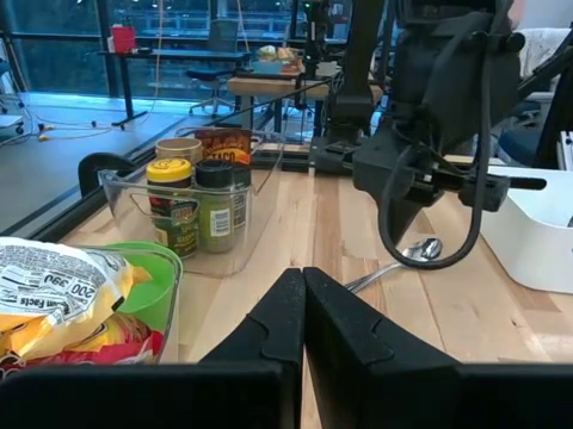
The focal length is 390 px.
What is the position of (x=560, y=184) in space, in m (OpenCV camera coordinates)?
(0.379, -0.042, 0.547)

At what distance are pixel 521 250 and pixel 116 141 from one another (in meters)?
3.99

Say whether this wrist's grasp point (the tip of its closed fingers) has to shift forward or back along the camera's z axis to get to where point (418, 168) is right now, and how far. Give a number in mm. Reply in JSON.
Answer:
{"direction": "forward", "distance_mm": 200}

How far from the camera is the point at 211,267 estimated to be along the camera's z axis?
0.45 meters

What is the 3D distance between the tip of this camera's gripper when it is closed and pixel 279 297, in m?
0.03

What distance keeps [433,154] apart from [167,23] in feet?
15.12

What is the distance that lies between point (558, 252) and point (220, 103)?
4.45 m

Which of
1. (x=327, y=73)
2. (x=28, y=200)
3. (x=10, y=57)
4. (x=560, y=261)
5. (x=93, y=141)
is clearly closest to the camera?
(x=560, y=261)

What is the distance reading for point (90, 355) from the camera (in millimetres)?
194

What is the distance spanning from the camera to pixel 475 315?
391 millimetres

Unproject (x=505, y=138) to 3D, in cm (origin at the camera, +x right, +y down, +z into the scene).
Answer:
(131.6, -45.6, 237.2)

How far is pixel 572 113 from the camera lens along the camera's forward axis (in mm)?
651

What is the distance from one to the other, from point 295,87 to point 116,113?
11.250 ft

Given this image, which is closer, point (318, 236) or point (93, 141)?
point (318, 236)

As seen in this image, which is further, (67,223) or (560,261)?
(67,223)

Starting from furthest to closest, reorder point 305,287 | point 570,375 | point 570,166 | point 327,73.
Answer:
point 327,73
point 570,166
point 305,287
point 570,375

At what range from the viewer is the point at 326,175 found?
0.74 m

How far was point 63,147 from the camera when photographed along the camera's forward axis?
3.64 metres

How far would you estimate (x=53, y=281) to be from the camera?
0.653 ft

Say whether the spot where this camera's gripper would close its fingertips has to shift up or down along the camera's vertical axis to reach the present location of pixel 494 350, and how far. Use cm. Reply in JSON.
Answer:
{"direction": "down", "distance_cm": 10.1}

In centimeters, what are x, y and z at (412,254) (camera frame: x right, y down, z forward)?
(14.9, 4.8, 46.5)

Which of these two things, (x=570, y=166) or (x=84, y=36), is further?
(x=84, y=36)

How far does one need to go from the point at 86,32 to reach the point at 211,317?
5.05m

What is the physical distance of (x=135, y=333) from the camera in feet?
0.83

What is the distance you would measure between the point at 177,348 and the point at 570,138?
70.0 cm

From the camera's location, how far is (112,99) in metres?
4.63

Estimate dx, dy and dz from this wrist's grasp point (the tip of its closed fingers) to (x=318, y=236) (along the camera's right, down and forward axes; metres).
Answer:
(0.036, 0.010, 0.415)
